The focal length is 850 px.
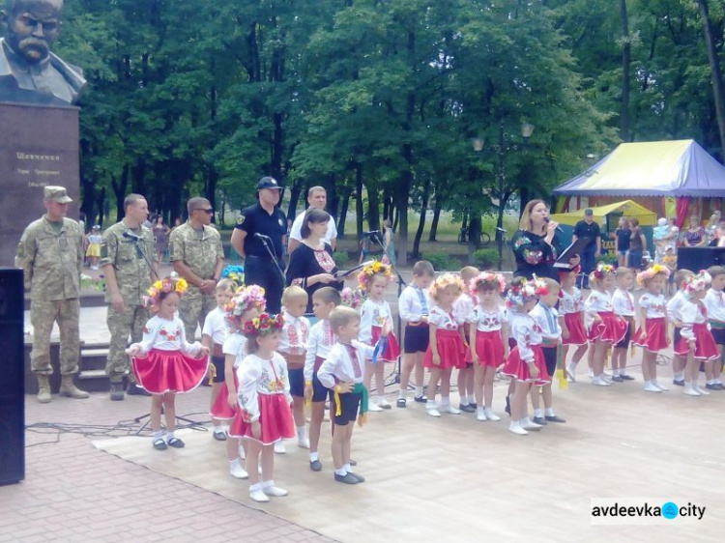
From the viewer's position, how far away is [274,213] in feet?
26.7

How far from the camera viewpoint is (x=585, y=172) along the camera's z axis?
29922 millimetres

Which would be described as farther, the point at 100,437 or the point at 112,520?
the point at 100,437

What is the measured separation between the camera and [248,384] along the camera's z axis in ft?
18.8

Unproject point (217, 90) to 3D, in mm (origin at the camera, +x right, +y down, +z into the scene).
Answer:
(-6183, -7754, 36562)

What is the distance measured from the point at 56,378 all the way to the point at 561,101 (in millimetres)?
23524

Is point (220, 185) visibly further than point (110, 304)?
Yes

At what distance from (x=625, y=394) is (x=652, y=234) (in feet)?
57.6

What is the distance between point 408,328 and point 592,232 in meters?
13.5

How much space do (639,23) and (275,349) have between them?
1436 inches

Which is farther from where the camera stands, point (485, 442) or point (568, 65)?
point (568, 65)

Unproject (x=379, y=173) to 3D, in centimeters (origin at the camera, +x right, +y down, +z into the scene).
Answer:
(59, -344, 2997)

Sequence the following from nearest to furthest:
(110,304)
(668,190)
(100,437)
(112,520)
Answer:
(112,520)
(100,437)
(110,304)
(668,190)

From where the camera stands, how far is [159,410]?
23.2ft

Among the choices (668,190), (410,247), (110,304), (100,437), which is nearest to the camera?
(100,437)

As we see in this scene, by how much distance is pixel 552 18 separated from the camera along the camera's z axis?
1192 inches

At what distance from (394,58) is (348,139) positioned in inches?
129

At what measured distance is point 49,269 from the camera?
28.8 feet

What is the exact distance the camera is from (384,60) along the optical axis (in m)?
29.4

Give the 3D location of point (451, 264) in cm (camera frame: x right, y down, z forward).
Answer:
(313, -25, 2992)

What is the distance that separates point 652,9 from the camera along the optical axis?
125 ft

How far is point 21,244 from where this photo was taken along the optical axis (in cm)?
880

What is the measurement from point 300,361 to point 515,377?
81.9 inches
